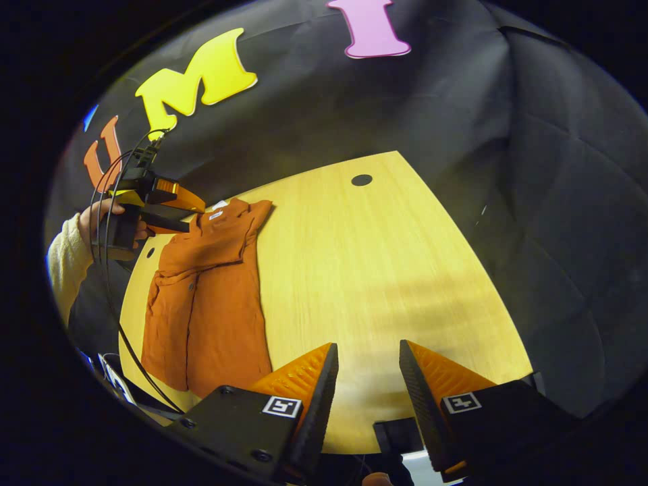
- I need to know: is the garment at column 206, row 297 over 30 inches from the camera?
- no
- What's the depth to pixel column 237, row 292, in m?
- 0.396 metres
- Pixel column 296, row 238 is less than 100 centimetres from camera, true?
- yes
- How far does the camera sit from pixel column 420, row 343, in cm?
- 23.9 centimetres
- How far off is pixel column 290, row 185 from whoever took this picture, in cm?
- 63.4 centimetres
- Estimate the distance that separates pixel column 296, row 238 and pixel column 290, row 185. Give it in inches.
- 10.2 inches
